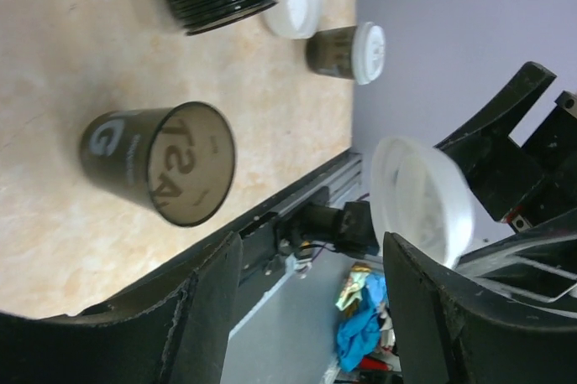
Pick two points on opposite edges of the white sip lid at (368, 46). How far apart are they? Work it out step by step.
Actual span ≈ 8.4 cm
Edges: (368, 22), (368, 82)
Apparent span = 82 - 22 = 60 px
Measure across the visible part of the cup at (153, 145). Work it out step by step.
Actual span ≈ 11.0 cm
Edges: (98, 117), (231, 185)
Apparent span = √((231 - 98)² + (185 - 117)²) = 149 px
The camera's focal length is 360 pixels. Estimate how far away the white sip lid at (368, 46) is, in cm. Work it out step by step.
Depth = focal length · actual span / apparent span = 360 · 8.4 / 60 = 50.4 cm
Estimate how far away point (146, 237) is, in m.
0.342
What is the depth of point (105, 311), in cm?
6.7
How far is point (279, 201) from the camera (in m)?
0.572
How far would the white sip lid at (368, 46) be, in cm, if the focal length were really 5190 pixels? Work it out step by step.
Depth = focal length · actual span / apparent span = 5190 · 8.4 / 60 = 726.6 cm
